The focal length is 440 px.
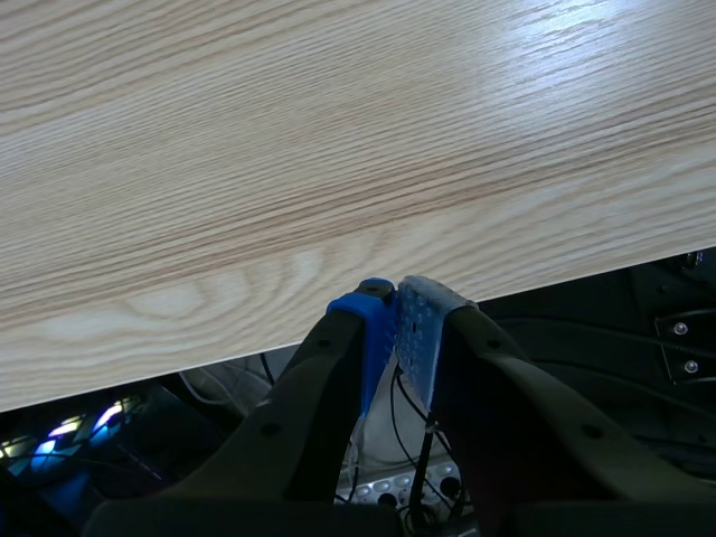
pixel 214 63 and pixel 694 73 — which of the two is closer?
pixel 694 73

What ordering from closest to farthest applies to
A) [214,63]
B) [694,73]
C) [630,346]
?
[694,73], [214,63], [630,346]

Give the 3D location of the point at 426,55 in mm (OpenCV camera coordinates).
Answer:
(25, -84, 164)

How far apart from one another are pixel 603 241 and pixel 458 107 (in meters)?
0.071

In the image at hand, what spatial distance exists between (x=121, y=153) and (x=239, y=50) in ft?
0.219

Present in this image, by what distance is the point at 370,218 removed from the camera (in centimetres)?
16.7

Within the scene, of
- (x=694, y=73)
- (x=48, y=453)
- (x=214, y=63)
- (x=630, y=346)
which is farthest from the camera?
(x=48, y=453)

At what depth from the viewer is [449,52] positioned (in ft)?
0.534

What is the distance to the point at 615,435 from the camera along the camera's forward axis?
6.4cm

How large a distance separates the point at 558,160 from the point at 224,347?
0.145 m

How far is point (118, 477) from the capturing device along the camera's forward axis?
2.686ft

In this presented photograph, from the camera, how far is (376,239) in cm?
16.7

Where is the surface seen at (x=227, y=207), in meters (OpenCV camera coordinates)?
(-0.054, -0.028, 0.178)

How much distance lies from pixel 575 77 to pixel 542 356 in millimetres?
270

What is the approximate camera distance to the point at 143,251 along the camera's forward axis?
0.184 m

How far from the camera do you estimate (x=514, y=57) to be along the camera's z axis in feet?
0.520

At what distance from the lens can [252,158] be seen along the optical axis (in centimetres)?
17.6

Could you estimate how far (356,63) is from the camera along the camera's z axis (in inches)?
6.66

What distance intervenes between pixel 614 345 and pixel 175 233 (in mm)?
349

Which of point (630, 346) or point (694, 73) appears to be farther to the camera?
point (630, 346)

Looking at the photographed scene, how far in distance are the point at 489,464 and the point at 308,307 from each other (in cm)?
10.1

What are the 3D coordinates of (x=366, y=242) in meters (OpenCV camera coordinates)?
(0.002, -0.014, 0.168)
